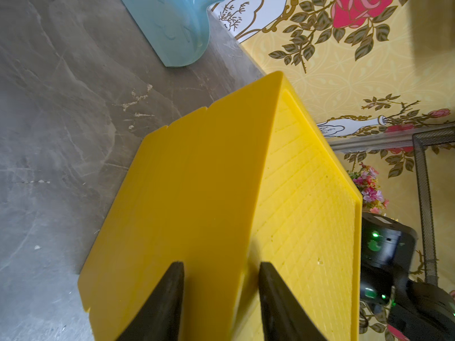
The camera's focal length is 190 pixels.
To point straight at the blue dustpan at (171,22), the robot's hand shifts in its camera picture up.
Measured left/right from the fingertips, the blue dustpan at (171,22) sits 7.7 centimetres to the left.
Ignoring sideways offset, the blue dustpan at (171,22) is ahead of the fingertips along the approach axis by 32.7 centimetres.
